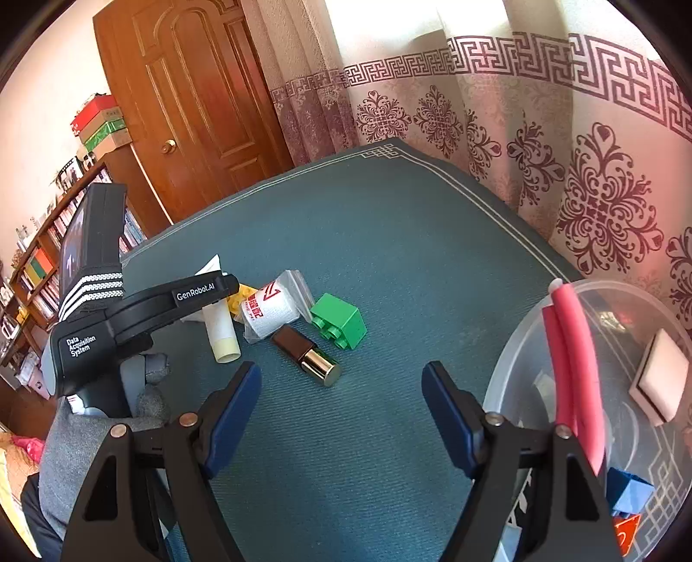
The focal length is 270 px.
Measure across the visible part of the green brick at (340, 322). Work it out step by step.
True span ≈ 4.2 cm
Endpoints: (313, 306), (363, 336)
Span in the image = √((363 − 313)² + (336 − 306)²) = 58 px
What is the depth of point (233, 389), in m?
0.089
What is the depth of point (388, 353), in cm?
18.3
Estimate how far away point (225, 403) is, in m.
0.081
